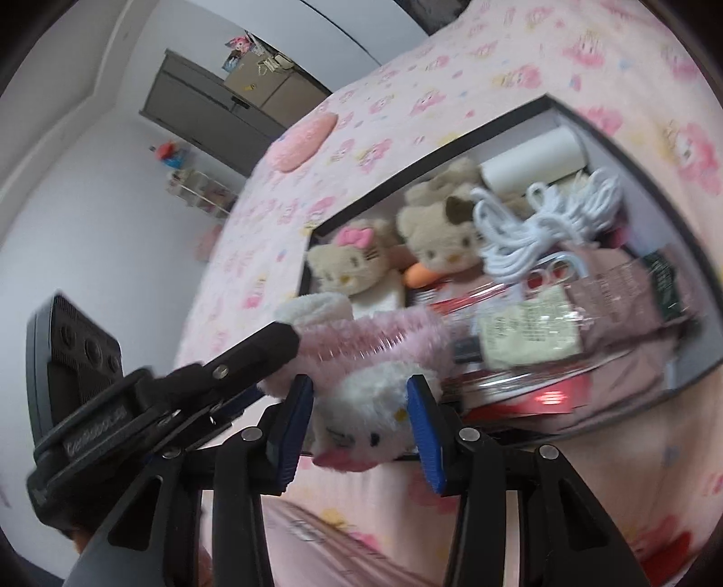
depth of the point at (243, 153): 94.2 inches.
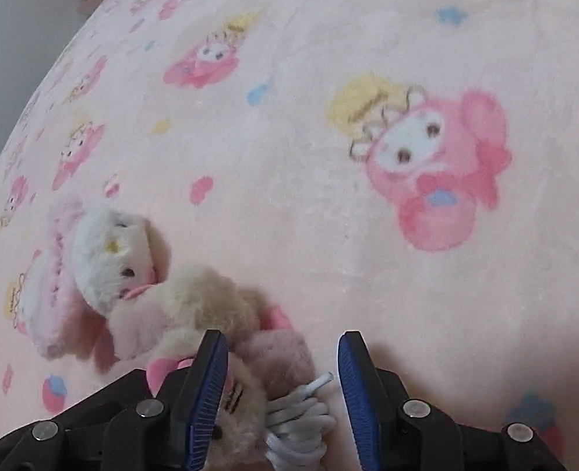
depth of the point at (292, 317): 5.9 inches.
